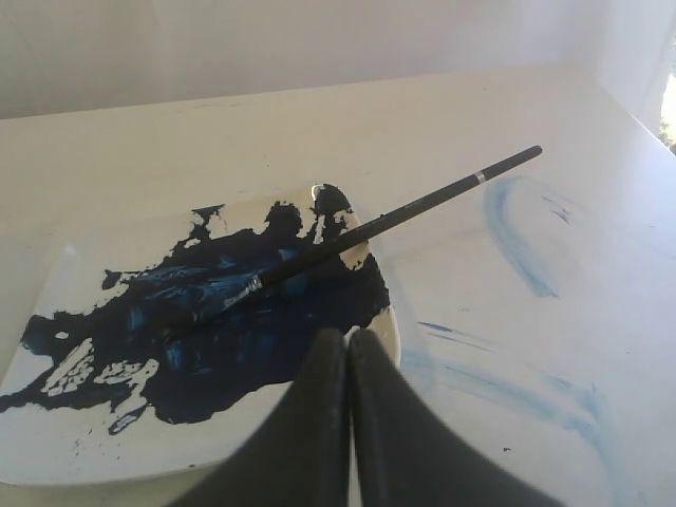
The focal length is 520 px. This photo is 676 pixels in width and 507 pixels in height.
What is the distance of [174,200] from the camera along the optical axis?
0.498m

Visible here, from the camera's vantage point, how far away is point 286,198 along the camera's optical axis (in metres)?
0.455

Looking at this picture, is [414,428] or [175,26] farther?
[175,26]

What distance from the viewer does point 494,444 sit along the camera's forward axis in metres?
0.267

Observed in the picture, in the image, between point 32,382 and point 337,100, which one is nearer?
point 32,382

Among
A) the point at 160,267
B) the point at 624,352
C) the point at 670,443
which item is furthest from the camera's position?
the point at 160,267

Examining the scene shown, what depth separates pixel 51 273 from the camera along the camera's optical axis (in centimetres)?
40.5

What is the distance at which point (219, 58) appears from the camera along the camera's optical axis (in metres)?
0.765

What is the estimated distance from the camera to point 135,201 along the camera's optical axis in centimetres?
50.3

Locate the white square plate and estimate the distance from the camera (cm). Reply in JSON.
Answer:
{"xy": [62, 286], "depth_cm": 39.2}

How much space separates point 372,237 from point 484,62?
18.95 inches

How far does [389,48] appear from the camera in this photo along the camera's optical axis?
2.437ft

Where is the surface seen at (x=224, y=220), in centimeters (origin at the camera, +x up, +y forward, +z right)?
(0.9, 44.1, -9.6)

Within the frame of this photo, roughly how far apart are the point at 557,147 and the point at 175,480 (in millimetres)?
436

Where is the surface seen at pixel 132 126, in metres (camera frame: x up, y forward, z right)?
(0.131, 0.661, -0.258)

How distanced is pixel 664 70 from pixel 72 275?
2.629 ft

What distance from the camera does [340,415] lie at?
3.53 inches

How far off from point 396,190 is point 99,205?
284 millimetres
